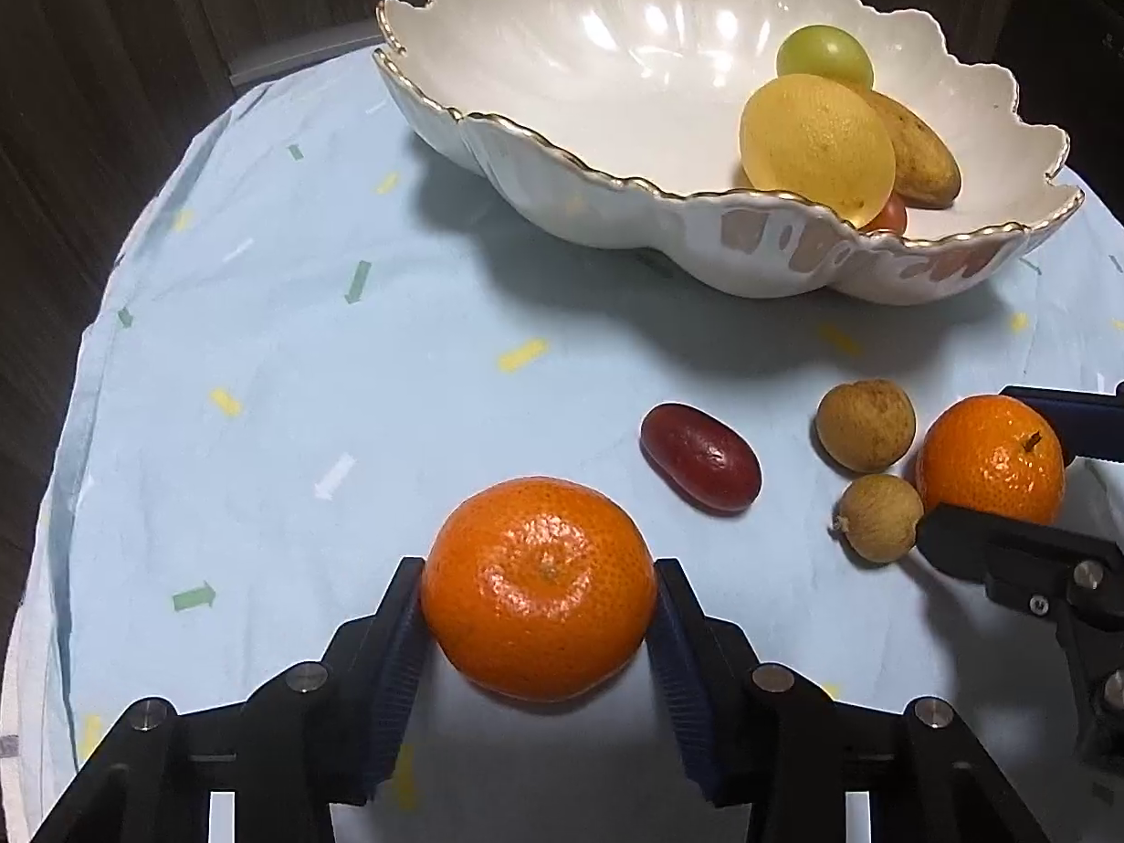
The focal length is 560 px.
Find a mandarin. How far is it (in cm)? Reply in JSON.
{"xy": [537, 594], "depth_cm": 9.4}
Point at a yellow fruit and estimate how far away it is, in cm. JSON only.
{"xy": [811, 136], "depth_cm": 14.0}
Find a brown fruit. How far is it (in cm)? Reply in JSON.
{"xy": [877, 516], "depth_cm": 11.6}
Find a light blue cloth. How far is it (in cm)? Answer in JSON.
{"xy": [294, 388], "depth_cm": 15.6}
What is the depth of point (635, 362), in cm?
15.7
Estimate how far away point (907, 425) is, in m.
0.12
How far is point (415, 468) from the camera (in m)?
0.14
